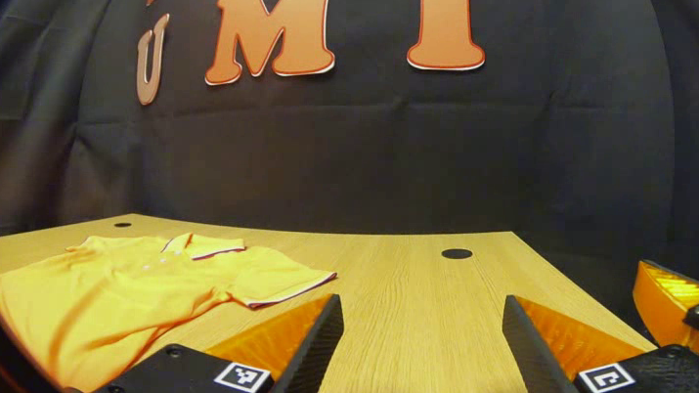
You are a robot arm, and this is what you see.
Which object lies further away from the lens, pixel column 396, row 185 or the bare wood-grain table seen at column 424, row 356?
Pixel column 396, row 185.
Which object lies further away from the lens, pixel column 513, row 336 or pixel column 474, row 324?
Pixel column 474, row 324.
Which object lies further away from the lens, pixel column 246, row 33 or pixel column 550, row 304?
Pixel column 246, row 33.
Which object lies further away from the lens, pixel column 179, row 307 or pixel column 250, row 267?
Pixel column 250, row 267.
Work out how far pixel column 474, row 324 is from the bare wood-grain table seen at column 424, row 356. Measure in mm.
82mm.
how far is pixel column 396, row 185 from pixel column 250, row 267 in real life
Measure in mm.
354mm.
